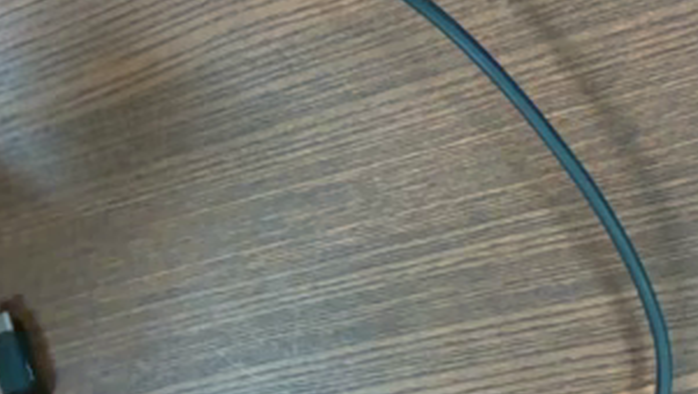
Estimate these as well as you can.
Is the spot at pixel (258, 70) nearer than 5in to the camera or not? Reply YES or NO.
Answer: NO
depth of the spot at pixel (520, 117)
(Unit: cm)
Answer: about 19.5cm
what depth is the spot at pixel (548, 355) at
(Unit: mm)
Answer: about 200mm
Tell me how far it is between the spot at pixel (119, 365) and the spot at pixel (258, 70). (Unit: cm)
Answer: about 9.6cm
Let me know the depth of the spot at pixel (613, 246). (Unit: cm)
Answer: about 19.4cm
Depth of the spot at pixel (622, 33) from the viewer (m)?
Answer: about 0.188m
